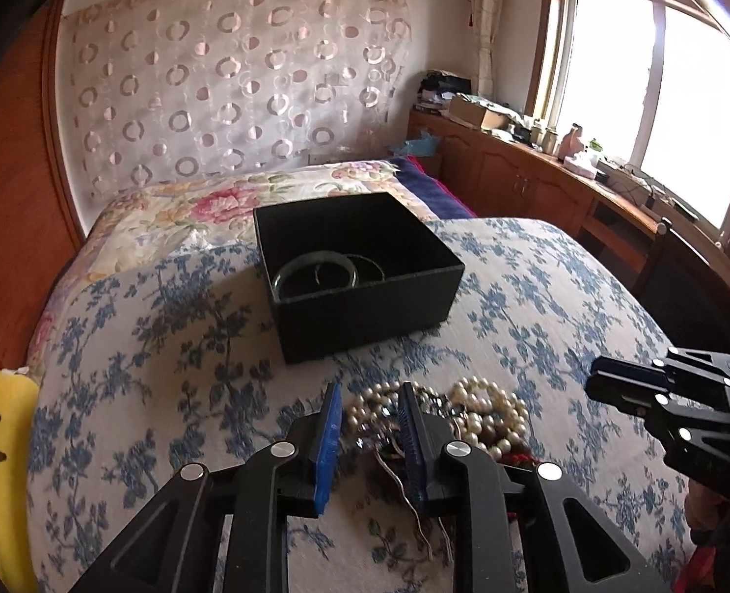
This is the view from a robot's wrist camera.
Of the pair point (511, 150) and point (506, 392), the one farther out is point (511, 150).
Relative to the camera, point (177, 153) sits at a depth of 152.3 centimeters.
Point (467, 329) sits 23.4 centimeters from the camera.
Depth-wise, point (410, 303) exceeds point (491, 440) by 4.9 centimeters.
